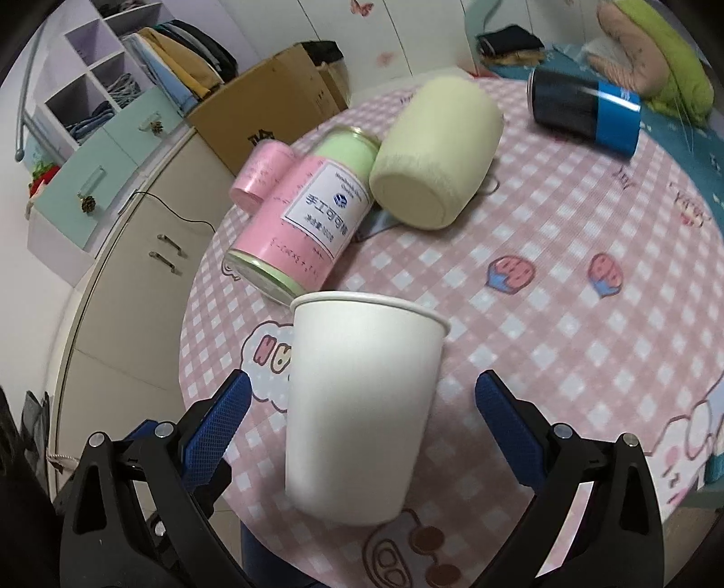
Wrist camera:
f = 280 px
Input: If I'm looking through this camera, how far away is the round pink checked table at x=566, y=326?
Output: Around 12.5 centimeters.
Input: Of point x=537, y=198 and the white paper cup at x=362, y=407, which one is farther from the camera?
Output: point x=537, y=198
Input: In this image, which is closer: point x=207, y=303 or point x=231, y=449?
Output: Should be point x=231, y=449.
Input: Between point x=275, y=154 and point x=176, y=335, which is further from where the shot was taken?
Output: It's point x=176, y=335.
